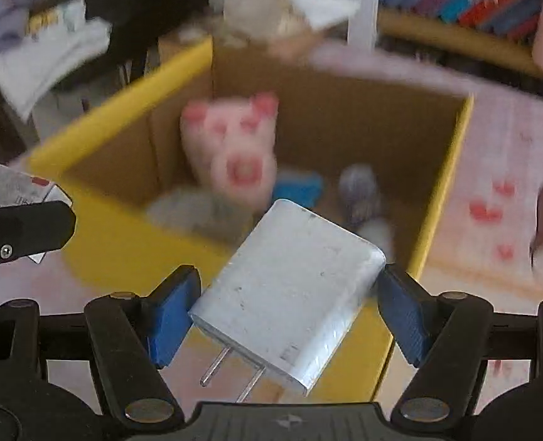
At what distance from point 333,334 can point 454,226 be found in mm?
301

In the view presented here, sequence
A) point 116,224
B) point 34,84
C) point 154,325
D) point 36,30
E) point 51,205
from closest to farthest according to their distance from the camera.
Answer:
1. point 154,325
2. point 51,205
3. point 116,224
4. point 34,84
5. point 36,30

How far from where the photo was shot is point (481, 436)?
0.166 feet

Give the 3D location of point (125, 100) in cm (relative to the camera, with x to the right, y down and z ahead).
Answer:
(-10.8, -8.6, 32.4)

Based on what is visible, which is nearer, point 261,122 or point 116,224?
point 116,224

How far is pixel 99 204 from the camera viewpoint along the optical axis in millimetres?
243

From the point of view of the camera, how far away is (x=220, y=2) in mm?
843

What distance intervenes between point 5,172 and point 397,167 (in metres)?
0.305

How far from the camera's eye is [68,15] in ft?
2.228

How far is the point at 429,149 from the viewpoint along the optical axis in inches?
14.09

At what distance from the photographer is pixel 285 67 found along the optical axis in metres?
0.379

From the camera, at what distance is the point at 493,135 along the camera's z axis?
1.606ft

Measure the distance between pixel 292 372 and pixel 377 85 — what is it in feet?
0.928

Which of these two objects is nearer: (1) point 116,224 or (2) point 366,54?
(1) point 116,224

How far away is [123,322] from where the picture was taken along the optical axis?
8.7cm

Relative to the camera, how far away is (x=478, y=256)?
1.179 ft

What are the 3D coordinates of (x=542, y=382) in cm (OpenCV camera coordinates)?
(3.9, 2.5, 5.8)

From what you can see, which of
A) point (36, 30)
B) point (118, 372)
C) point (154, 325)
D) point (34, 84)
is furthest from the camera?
point (36, 30)

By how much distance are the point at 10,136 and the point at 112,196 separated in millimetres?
689

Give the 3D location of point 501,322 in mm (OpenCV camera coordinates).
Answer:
(47, 22, 87)

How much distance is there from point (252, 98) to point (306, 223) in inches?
11.59

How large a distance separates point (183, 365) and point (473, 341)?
0.251m

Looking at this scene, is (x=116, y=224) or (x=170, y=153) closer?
(x=116, y=224)
